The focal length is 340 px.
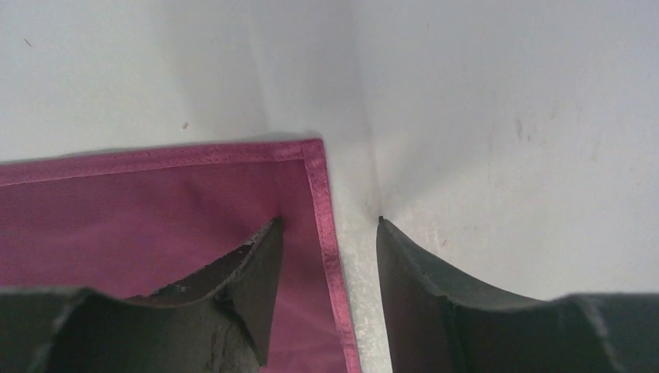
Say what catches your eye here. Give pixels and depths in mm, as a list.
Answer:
- napkin (116, 225): 148 mm
- hem (326, 233): 153 mm

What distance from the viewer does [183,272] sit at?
16.2cm

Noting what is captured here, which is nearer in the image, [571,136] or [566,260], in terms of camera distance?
[571,136]

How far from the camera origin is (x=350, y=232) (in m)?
0.154

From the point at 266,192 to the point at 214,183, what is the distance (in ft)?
0.071

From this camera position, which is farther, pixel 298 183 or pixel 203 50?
pixel 298 183

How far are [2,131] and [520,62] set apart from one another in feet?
0.639

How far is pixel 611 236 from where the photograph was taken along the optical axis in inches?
6.27

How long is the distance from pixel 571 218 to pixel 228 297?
6.11 inches

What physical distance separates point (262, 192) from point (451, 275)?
84 millimetres

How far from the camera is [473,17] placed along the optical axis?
111 mm

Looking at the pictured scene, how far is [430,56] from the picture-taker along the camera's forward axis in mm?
117

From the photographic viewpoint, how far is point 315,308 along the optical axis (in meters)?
0.177

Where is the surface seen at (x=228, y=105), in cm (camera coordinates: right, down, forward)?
(-3.8, -3.0, 12.4)

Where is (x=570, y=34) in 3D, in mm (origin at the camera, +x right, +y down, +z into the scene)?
(82, -53, 115)

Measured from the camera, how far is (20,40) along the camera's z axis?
0.367 ft

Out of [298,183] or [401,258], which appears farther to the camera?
[298,183]

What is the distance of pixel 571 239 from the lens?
0.159 meters
